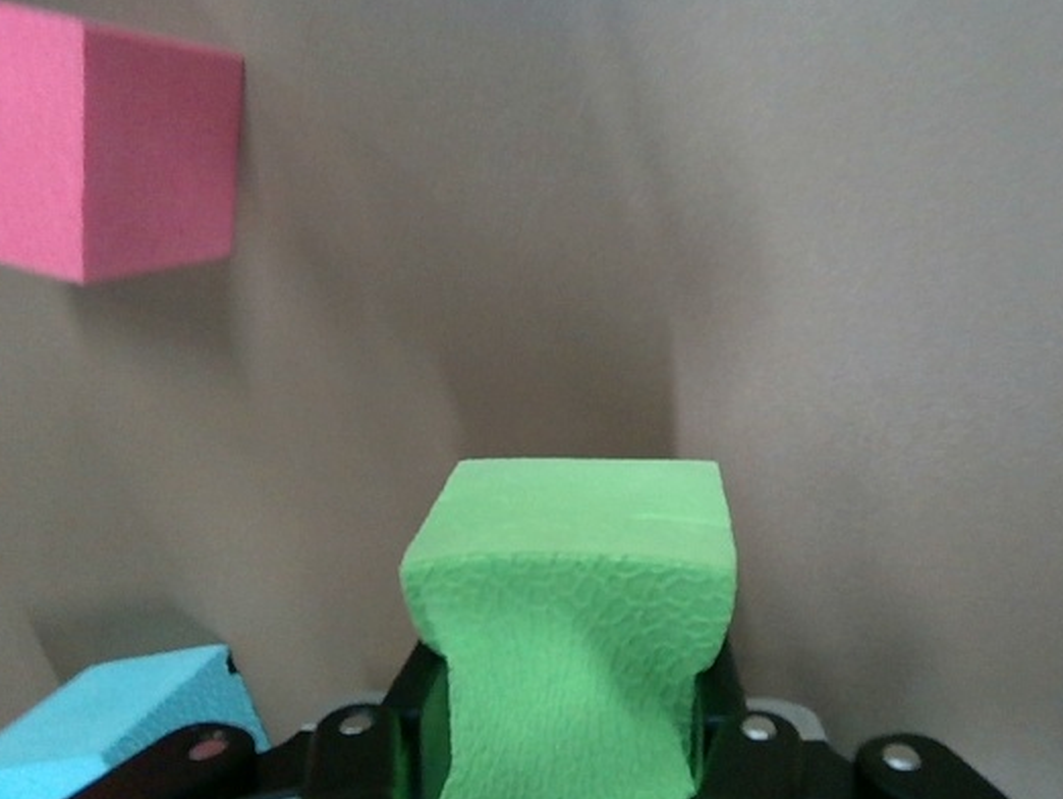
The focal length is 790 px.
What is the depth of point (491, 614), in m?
0.139
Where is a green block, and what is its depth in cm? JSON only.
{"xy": [569, 583], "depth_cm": 13.7}
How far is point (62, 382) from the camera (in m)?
0.265
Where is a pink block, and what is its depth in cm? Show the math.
Pixel: (102, 125)
Edges: (90, 283), (107, 24)
Size in the image = sqrt((107 - 90)**2 + (283 - 24)**2) = 260 px
Real size ~ 6.0 cm
Distance = focal length * real size / size in the image = 790 * 6.0 / 260 = 18.2 cm
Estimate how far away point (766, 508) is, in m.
0.239
